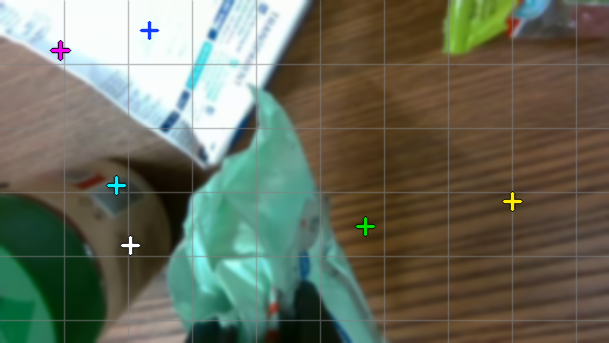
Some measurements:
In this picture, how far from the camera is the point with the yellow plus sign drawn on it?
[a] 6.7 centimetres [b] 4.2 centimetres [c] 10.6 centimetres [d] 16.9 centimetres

d

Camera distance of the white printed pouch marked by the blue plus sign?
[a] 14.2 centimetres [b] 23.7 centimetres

a

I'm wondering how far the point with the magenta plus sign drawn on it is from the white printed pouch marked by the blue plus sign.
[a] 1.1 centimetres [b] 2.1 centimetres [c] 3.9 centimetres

c

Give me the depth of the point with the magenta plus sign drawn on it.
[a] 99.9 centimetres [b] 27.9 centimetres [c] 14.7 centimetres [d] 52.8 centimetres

c

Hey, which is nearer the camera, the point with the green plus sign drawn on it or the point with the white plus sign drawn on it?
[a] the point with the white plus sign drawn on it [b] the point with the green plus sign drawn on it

a

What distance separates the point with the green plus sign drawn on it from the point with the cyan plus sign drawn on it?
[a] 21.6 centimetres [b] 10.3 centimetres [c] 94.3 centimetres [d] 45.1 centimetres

b

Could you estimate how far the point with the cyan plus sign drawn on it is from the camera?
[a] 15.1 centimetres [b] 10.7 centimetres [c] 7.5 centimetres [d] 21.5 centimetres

a

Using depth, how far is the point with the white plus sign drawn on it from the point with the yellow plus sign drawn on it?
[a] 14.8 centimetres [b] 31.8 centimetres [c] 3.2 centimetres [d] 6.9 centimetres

a

